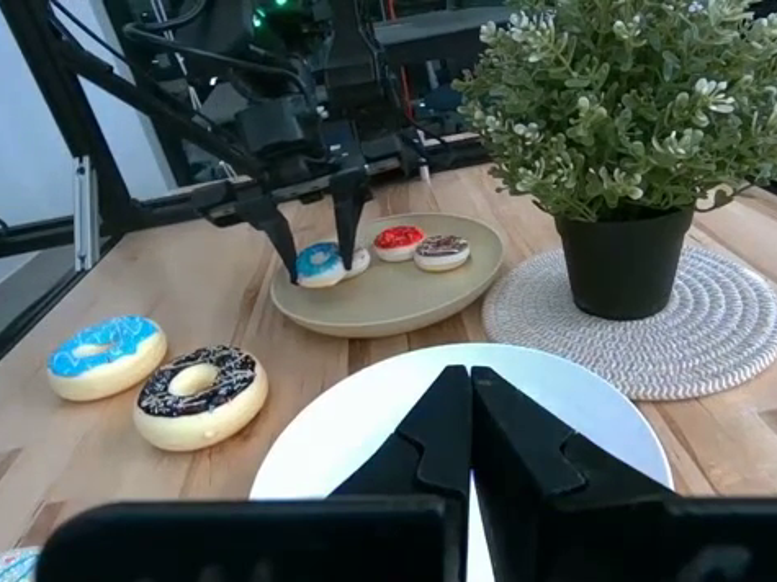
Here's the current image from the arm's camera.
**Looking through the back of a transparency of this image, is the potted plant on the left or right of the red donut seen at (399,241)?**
left

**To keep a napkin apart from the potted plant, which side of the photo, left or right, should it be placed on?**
left

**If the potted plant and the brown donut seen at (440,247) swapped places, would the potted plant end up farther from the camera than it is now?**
yes

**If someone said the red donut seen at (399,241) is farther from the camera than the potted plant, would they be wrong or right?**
right

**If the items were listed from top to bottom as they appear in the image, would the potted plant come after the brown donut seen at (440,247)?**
no

